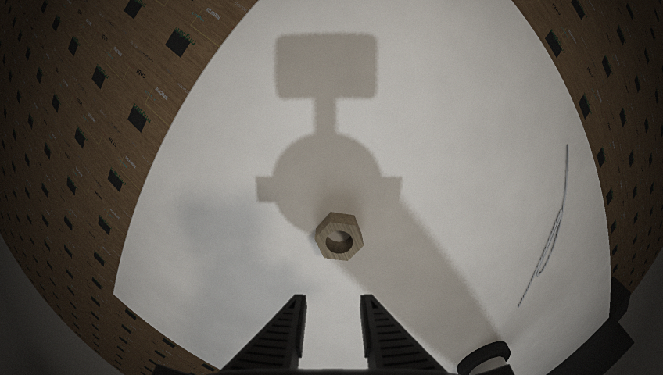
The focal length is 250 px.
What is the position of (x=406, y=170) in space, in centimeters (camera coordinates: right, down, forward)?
(5.5, -1.2, 17.9)

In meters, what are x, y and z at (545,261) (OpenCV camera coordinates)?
(0.255, 0.088, 0.212)

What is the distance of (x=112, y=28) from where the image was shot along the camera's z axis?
2.244 feet

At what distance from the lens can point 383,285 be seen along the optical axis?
0.713ft

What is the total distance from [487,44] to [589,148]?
0.173m

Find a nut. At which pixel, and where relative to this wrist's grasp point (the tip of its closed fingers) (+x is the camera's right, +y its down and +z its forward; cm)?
(338, 247), offset (0.5, 0.3, 10.4)

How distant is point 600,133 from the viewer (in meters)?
0.799

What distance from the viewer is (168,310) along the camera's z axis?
248mm

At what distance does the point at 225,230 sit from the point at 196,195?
0.039 metres

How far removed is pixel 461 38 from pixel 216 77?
0.182m

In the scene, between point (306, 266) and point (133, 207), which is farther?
point (133, 207)

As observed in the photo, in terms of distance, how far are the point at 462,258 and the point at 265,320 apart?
213 millimetres

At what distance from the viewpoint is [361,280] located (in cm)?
21.5

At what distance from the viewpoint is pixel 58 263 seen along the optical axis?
126.3cm

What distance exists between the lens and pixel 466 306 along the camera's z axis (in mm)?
231

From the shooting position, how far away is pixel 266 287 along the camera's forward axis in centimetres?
22.1

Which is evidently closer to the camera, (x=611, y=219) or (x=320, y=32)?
(x=320, y=32)

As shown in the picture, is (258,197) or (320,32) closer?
(320,32)
